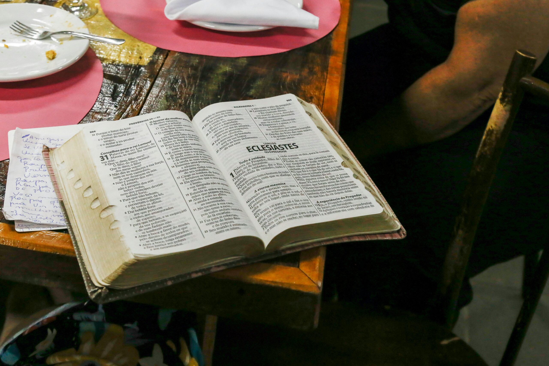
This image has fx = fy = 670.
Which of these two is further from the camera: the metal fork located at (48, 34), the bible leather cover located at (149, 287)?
the metal fork

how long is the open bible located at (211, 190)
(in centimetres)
30.7 cm

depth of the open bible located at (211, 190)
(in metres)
0.659 m

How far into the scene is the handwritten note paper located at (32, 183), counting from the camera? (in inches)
27.4 in

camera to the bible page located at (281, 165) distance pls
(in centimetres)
70.8 cm

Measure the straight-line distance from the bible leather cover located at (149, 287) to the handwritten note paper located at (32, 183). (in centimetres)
18.7 cm

